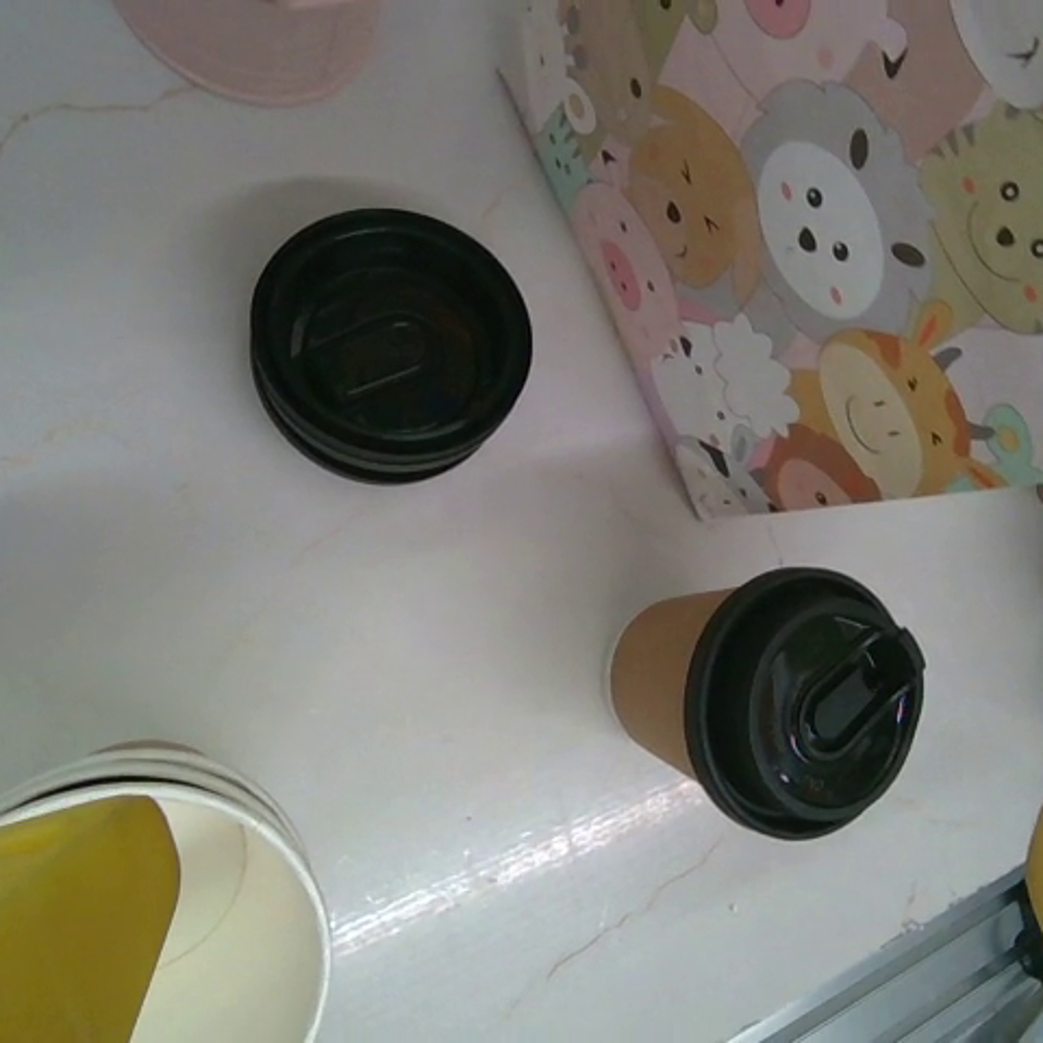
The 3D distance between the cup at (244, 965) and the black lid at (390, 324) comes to 19.5 centimetres.
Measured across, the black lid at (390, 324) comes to 8.8 centimetres.
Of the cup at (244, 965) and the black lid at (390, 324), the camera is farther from the black lid.
